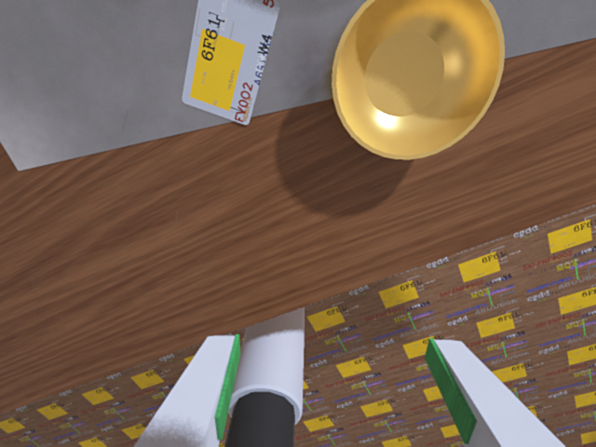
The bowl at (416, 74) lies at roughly 227 mm from the camera.
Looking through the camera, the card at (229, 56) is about 230 mm away.
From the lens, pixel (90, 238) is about 303 mm away.
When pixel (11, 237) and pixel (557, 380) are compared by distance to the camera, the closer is pixel (11, 237).
